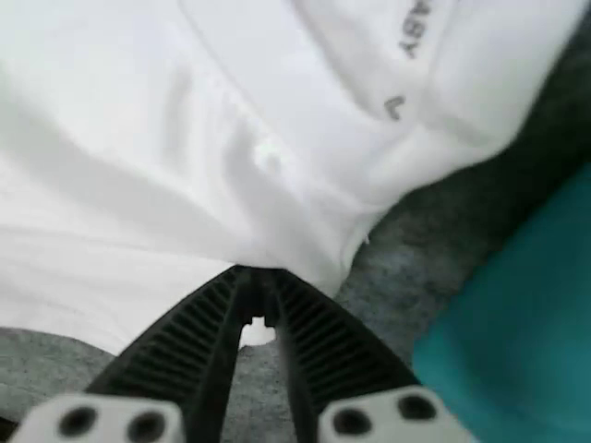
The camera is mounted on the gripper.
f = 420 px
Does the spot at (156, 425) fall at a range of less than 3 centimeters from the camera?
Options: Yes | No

No

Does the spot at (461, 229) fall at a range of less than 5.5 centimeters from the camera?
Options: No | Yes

No

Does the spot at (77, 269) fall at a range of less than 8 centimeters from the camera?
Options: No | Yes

No

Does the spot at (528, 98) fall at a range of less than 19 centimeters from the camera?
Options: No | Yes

Yes

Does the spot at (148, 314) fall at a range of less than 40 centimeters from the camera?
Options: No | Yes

Yes

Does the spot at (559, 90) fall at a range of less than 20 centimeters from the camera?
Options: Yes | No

Yes

